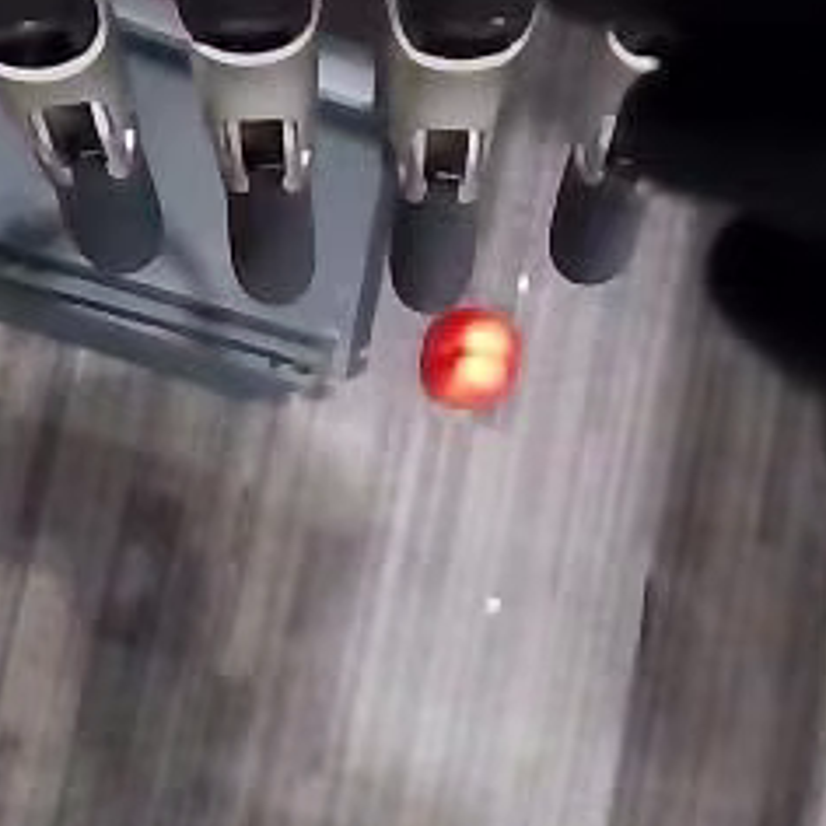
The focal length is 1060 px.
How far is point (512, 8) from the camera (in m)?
0.113
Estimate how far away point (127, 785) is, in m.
0.591
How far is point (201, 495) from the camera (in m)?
0.605
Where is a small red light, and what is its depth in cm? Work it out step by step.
Position in the image: (460, 358)
Edge pixels: (461, 412), (479, 305)
Size in the image = √((479 − 461)² + (412 − 305)²) = 109 px
Physical size ≈ 6.3 cm
Distance from the camera = focal length × physical size ÷ size in the image = 1060 × 6.3 ÷ 109 = 61.3 cm
